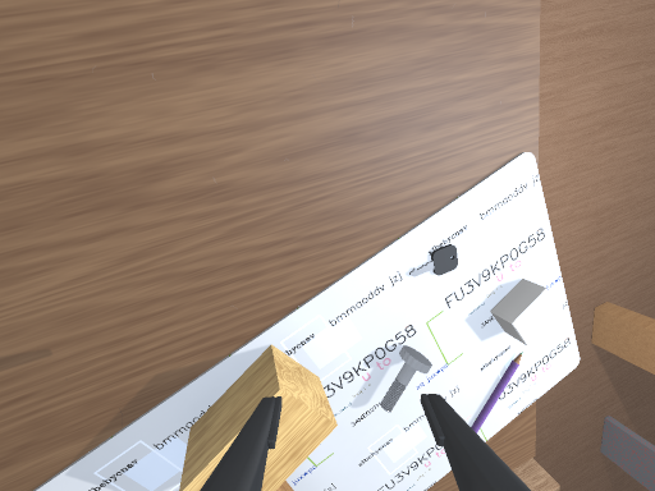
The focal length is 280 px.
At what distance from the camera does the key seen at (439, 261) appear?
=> 25.0 centimetres or so.
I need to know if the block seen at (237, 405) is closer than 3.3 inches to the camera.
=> no
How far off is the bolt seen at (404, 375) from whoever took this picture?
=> Looks like 25.3 centimetres.
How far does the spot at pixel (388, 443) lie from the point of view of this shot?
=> It's about 29.7 centimetres away.
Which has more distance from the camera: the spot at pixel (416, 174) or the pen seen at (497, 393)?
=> I think the pen seen at (497, 393).
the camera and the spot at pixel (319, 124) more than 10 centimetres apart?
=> yes
